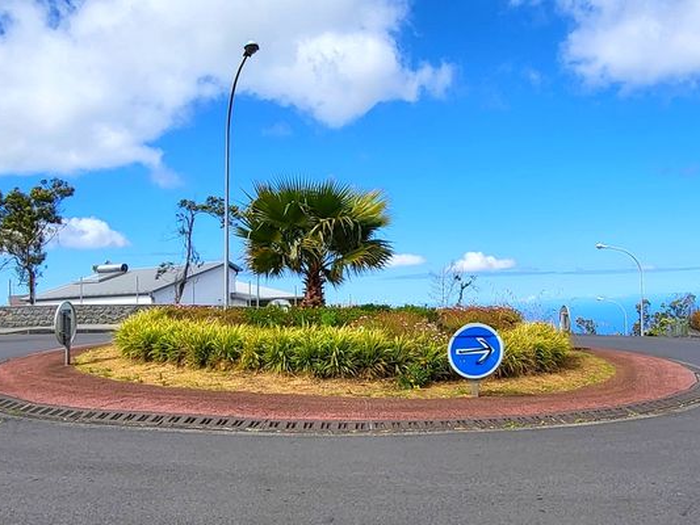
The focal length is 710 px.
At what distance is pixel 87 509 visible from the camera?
15.3 feet

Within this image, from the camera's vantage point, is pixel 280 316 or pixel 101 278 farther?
pixel 101 278

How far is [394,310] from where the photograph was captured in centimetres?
1381

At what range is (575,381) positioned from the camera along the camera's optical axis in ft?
37.8

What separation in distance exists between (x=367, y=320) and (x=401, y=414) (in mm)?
3824

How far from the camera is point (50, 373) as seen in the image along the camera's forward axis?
11.1 m

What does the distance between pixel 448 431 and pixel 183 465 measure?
2997 mm

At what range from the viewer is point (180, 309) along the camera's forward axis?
14.7 metres

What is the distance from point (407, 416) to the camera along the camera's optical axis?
818 centimetres

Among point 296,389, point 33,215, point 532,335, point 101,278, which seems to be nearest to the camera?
point 296,389

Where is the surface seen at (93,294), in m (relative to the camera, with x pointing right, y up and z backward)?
(-16.27, -2.04, -44.62)

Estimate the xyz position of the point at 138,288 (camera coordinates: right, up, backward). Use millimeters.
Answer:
(-12875, -1559, -42810)

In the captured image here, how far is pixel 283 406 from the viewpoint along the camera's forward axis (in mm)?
8635

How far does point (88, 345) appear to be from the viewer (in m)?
16.8

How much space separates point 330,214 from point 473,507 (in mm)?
10375

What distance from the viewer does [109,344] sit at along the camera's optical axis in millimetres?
16170

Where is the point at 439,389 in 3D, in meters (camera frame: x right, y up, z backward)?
(1.28, -1.82, -10.19)

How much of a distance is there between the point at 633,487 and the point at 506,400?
3.96m

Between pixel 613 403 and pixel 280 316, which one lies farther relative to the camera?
pixel 280 316

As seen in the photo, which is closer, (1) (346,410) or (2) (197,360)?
(1) (346,410)

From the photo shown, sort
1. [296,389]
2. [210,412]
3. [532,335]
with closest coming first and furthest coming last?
[210,412]
[296,389]
[532,335]

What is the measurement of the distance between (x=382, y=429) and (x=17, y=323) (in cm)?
2849

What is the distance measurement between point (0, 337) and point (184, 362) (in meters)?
14.7
